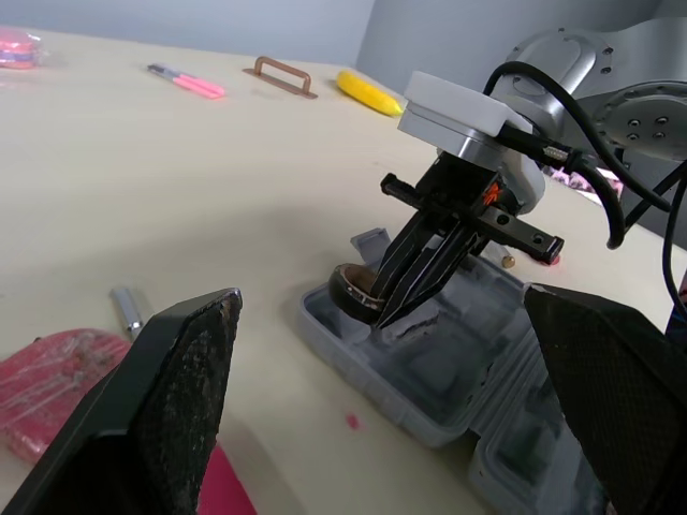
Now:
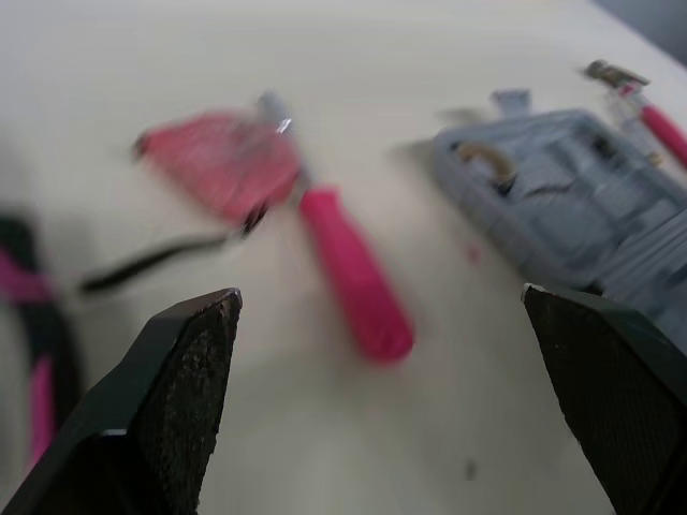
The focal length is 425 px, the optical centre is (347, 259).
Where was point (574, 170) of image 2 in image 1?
[439, 297]
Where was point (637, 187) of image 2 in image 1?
[498, 295]
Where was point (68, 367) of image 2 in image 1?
out of view
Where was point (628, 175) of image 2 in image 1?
[489, 284]
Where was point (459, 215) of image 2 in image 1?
[333, 378]
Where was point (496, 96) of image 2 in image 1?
[356, 241]
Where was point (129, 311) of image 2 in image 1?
out of view
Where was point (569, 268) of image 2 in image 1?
[444, 416]
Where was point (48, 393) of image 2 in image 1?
out of view
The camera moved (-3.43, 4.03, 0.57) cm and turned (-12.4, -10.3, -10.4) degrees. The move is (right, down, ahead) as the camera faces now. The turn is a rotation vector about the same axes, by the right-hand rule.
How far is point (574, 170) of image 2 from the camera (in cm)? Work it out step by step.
In image 1: (439, 297)
Lens distortion: small
Corrected for the turn = (439, 297) rotated by (12.4, 10.3, 10.4) degrees = (522, 229)
Parallax in y = 229 − 170 = 59 px
Pixels from centre = 229 − 259 = -30 px
Depth = (focal length × move down − pixels from centre × move ahead) ÷ parallax = (425 × 4.03 − (-30) × 0.57) ÷ 59 = (1712.75 − (-17.1)) ÷ 59 = 1729.85 ÷ 59 = 29.3 cm
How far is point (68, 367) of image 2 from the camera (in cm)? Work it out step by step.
In image 1: out of view, so can't triangulate
Depth by eye ≈ 12.0 cm
